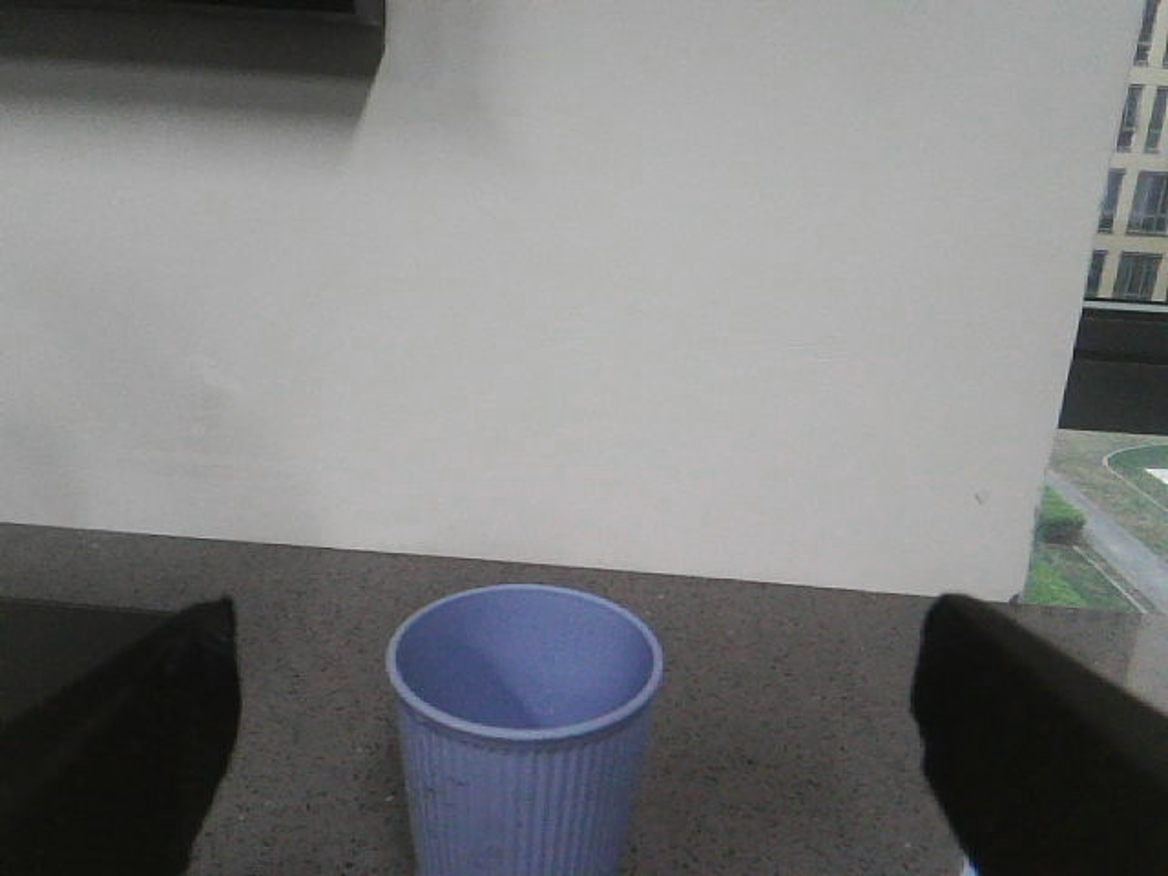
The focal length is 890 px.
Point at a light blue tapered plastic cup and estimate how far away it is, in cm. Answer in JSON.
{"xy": [524, 683], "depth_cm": 30.6}
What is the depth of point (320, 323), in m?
0.537
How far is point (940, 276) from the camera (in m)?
0.497
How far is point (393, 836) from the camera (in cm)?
34.3
